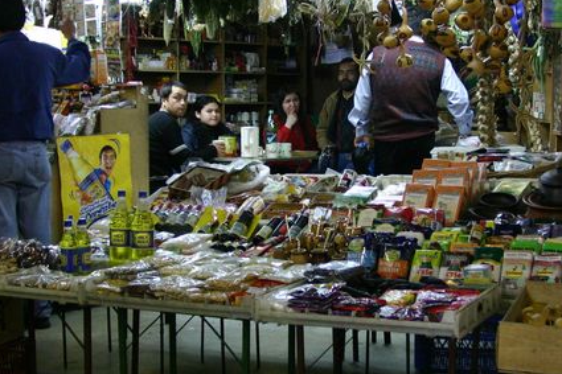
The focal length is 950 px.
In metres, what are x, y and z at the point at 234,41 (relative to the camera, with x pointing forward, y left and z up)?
(11.92, 0.58, 1.81)

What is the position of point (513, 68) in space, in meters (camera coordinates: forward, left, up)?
(7.16, -1.76, 0.90)

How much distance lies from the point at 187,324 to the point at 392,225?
1.86 metres

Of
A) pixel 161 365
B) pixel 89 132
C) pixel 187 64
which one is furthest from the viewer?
pixel 187 64

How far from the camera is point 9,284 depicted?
4404 millimetres

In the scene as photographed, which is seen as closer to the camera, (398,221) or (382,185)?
(398,221)

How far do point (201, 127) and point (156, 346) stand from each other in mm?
2553

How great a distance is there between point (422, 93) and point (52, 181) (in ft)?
8.58

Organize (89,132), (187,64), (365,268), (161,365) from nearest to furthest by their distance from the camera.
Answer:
(365,268) < (161,365) < (89,132) < (187,64)

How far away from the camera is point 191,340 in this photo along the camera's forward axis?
5856 millimetres

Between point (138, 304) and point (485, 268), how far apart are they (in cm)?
149

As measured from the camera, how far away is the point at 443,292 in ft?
12.5

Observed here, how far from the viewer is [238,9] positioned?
761 cm

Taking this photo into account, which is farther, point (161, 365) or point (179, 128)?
point (179, 128)

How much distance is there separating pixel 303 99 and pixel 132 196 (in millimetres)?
6529

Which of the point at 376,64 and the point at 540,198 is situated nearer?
the point at 540,198

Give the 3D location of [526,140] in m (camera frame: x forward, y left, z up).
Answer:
(7.59, -1.97, 0.37)

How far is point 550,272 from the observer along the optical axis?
4.05 metres

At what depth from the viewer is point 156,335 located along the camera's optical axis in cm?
592

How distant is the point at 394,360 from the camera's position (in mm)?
5346

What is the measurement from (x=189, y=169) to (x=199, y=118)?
1.65m

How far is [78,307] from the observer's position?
265 inches

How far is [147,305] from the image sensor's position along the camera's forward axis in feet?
13.3
